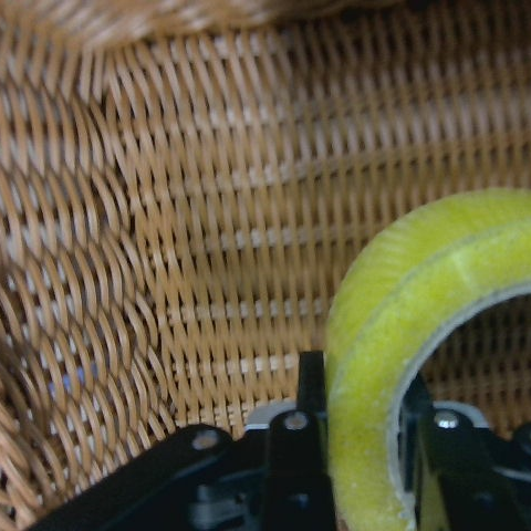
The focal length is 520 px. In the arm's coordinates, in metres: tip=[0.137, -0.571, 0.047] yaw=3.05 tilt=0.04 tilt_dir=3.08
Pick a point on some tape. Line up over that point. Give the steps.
Tape: at (445, 299)
Where the gripper would land: (358, 389)
Gap right in the picture ~ 0.015 m
Gap up in the picture ~ 0.040 m
Picture right, in the arm's axes = (cos(yaw), sin(yaw)) = (cos(3.05), sin(3.05)) = (-0.996, 0.091)
Picture up, in the arm's axes = (-sin(yaw), cos(yaw)) = (-0.091, -0.996)
Move = gap right * picture right + gap up * picture up = 0.015 * (-0.996, 0.091) + 0.040 * (-0.091, -0.996) = (-0.019, -0.038) m
New position = tip + move = (0.137, -0.571) + (-0.019, -0.038) = (0.118, -0.609) m
Length of the move = sqrt((-0.019)**2 + (-0.038)**2) = 0.042 m
Lined up before moving (within 0.02 m)? 0.042 >= 0.02, so no
